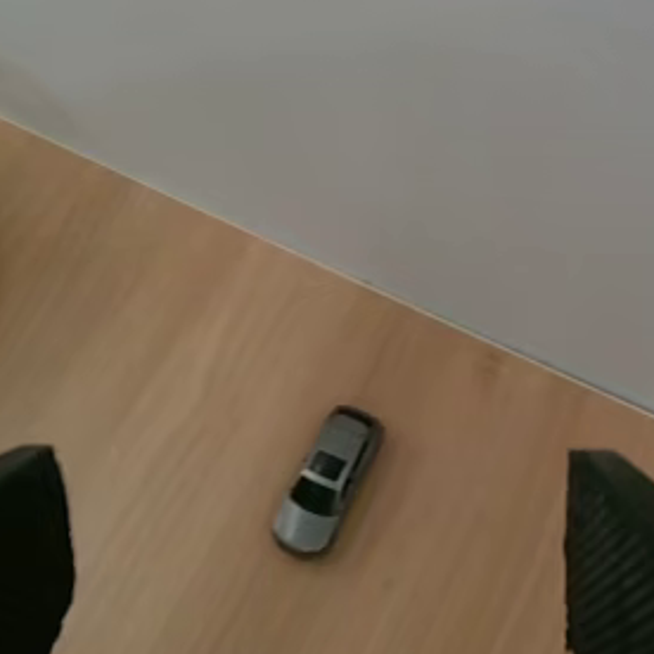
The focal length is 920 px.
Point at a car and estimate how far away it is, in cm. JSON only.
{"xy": [306, 522], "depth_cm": 38.2}
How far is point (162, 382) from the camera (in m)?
0.428
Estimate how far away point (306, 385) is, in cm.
43.1
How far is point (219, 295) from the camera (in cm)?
45.3
